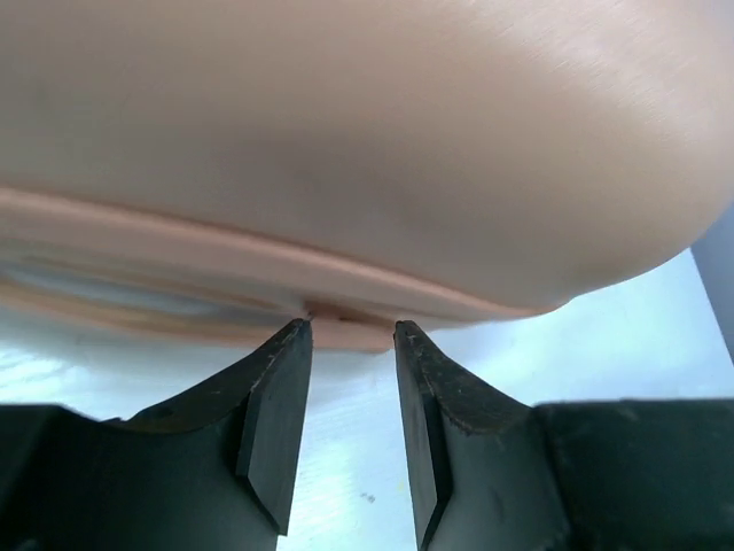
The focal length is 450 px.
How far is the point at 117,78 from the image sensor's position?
0.10m

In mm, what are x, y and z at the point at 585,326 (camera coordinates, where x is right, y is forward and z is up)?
(219, 440, -48)

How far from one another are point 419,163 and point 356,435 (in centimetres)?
21.5

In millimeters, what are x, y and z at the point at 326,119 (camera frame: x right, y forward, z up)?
(-9, 107, 38)

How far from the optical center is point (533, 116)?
0.11m

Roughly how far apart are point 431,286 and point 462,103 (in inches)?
2.85

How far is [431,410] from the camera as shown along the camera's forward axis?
0.255 feet

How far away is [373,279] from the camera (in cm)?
15.5

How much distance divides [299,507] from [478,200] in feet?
0.70

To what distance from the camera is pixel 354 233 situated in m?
0.14

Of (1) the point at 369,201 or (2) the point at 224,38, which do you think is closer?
(2) the point at 224,38

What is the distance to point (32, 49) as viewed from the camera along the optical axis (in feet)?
0.30

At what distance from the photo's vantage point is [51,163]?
4.49 inches

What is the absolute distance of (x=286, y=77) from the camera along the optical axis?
0.10 metres

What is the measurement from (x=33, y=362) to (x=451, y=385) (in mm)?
219

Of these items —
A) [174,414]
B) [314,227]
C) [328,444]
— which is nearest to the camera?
[174,414]

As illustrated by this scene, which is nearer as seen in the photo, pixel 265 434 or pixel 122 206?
pixel 265 434

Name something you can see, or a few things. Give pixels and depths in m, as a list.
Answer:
- luggage [367, 138]: 0.111 m
